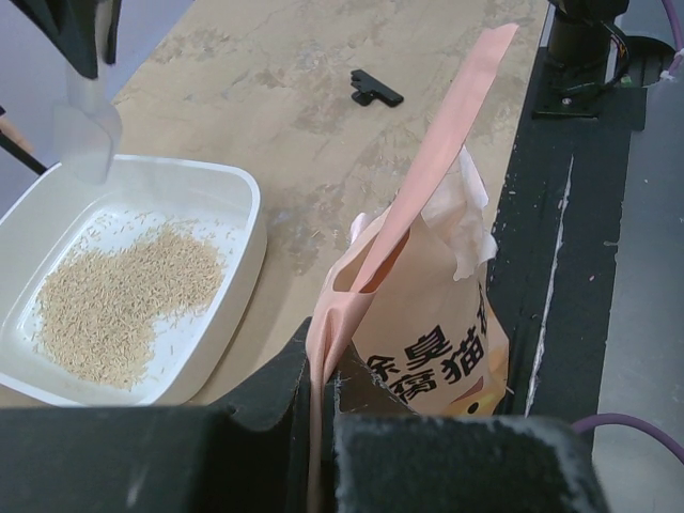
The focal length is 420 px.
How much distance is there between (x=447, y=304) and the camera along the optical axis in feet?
0.565

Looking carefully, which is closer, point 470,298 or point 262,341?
point 470,298

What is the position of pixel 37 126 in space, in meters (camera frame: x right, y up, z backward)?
(-0.519, 0.222, -0.687)

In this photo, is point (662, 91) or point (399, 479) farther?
point (662, 91)

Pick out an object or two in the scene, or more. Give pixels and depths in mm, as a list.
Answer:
- bag [428,321]: 170 mm

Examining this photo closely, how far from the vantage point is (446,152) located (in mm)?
89

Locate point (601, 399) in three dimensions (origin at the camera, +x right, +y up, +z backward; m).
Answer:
(0.195, -0.108, -0.319)

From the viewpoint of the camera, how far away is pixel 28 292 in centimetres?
53.6

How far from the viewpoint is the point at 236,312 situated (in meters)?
0.413

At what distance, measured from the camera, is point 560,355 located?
34.2 centimetres

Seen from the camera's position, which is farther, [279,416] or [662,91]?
[662,91]

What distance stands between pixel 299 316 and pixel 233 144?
303mm

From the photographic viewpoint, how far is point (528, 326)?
0.362 metres

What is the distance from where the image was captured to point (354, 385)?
0.288ft

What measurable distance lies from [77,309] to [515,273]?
1.650ft

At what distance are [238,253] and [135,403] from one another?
0.630 ft

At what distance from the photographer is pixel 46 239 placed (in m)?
0.554

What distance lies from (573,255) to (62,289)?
595mm
